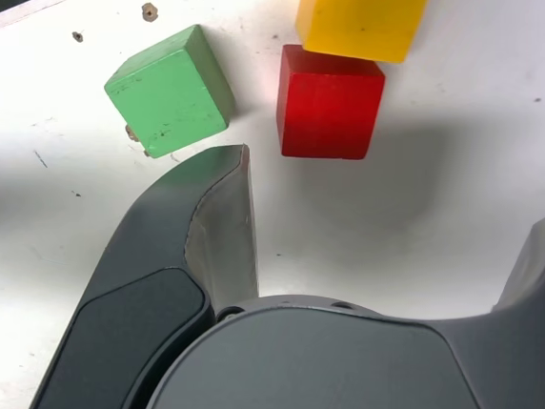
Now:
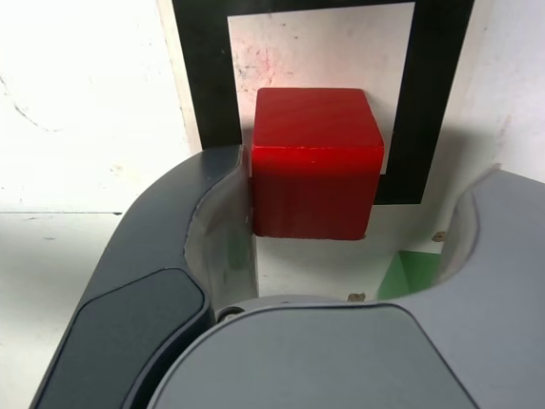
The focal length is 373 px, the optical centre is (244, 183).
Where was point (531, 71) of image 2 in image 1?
out of view
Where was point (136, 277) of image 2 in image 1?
on the gripper
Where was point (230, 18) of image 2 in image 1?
out of view
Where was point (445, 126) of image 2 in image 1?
out of view
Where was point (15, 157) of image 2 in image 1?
out of view
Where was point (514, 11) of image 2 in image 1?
out of view
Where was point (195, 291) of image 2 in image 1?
on the gripper
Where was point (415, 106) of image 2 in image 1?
out of view
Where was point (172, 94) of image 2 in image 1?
out of view
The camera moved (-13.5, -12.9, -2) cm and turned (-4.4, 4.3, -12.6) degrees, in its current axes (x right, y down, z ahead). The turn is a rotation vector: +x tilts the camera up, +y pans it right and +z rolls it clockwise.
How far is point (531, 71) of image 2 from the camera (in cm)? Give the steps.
Same point in image 1: out of view, so can't triangulate
Depth ≈ 12.9 cm
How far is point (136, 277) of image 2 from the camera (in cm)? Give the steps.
Same point in image 1: it moves with the camera, so can't triangulate
Depth ≈ 7.5 cm
